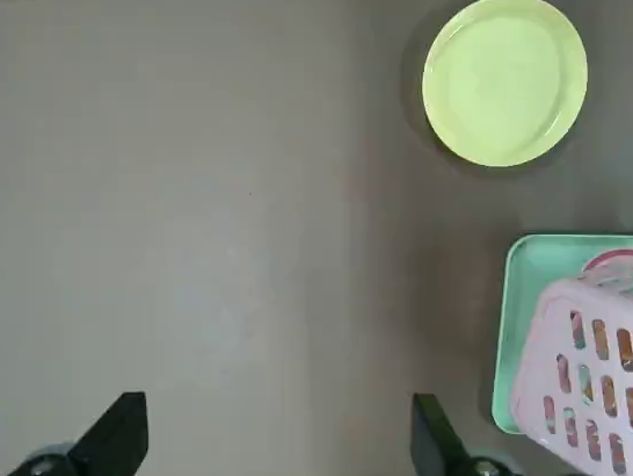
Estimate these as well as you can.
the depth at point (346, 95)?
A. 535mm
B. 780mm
A. 535mm

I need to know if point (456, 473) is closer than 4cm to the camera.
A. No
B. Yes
A. No

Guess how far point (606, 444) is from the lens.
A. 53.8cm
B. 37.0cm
B. 37.0cm

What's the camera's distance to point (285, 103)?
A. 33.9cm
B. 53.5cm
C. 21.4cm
B. 53.5cm

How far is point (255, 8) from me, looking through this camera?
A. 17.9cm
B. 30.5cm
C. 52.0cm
C. 52.0cm

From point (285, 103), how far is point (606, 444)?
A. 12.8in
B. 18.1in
B. 18.1in

